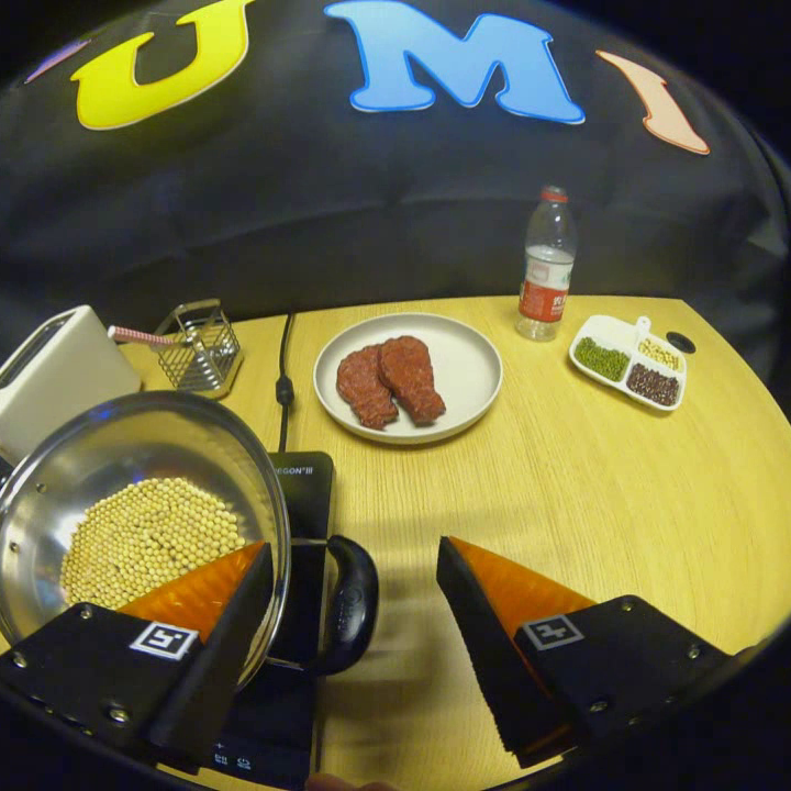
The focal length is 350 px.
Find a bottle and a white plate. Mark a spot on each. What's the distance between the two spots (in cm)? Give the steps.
Bottle: pixel (550, 245), depth ≈ 31.4 cm
White plate: pixel (468, 375), depth ≈ 37.9 cm
Gap in the image plane ≈ 19.4 cm
Depth gap = 37.9 - 31.4 = 6.5 cm
Straight-line distance = √(gap in the image plane² + depth gap²) = √(19.4² + 6.5²) = 20.5 cm
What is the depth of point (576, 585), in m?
0.194
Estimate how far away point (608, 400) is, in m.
0.316
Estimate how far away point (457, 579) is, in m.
0.117
